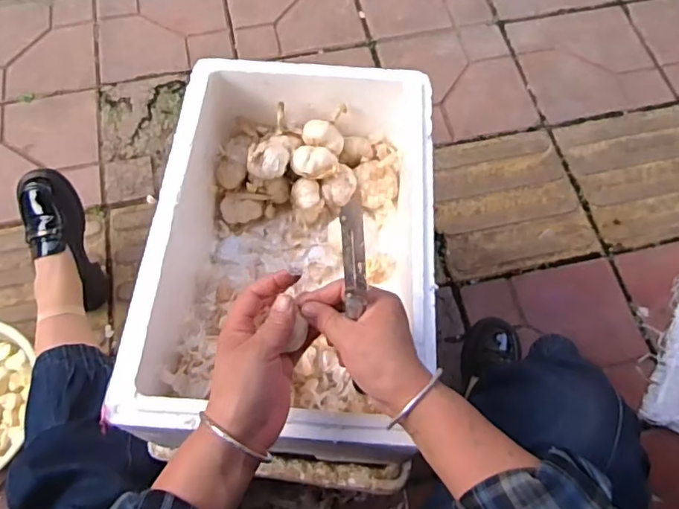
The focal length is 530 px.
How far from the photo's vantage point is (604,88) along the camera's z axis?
116.9 centimetres

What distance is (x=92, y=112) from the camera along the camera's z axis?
3.761ft

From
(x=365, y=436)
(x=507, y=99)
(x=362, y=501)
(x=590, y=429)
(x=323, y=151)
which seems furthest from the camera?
(x=507, y=99)

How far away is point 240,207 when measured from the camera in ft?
2.31

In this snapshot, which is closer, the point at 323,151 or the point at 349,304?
the point at 349,304

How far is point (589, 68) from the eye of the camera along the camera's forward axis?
1.19 metres

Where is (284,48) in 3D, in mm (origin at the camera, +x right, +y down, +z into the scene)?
(-126, -468, 1215)

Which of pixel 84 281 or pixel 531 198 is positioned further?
pixel 531 198

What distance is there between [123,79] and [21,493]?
895 millimetres

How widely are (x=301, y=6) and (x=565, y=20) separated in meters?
0.62

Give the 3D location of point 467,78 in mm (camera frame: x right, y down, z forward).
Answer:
(283, -391, 1186)

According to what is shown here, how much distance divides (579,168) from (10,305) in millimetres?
1133

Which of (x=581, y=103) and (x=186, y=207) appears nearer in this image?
(x=186, y=207)

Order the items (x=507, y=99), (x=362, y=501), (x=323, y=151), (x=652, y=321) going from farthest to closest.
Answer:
(x=507, y=99) → (x=652, y=321) → (x=362, y=501) → (x=323, y=151)

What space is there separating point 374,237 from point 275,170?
0.16m

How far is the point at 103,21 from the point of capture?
124.4 centimetres

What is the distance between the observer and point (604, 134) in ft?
3.68

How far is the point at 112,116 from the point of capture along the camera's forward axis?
1.14 m

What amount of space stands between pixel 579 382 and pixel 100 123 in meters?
1.06

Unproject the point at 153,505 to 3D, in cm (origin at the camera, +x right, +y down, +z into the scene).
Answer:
(-12.1, 16.4, 34.8)

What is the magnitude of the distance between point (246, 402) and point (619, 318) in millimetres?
812

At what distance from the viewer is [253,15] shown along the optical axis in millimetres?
1253

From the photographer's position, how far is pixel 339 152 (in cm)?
69.8
